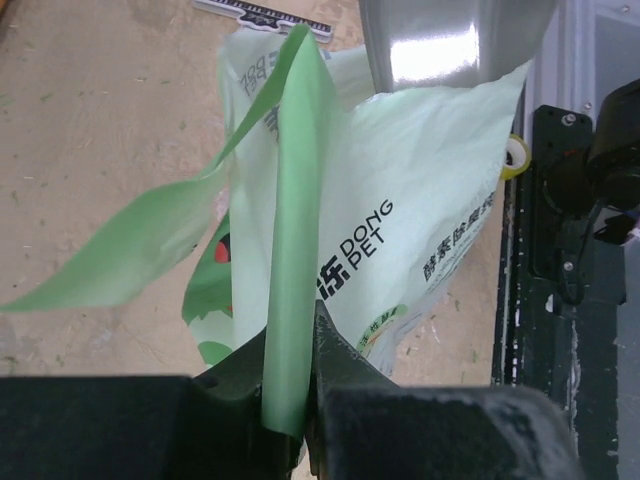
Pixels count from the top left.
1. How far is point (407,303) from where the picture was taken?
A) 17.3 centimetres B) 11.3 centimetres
A
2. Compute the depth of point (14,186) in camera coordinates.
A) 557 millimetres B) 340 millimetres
B
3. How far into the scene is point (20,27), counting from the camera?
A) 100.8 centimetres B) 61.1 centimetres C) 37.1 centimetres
C
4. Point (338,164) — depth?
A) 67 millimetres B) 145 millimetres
B
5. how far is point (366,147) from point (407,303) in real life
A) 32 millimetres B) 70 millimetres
B
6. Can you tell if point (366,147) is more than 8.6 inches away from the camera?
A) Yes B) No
B
